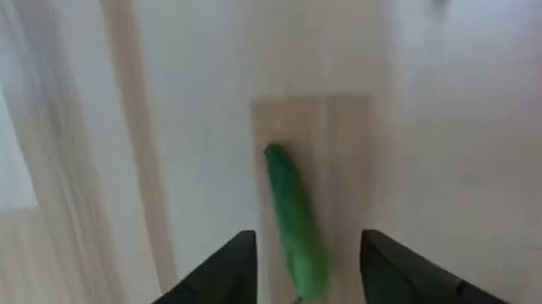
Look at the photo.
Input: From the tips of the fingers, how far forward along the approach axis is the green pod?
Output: Estimated 2.2 cm.
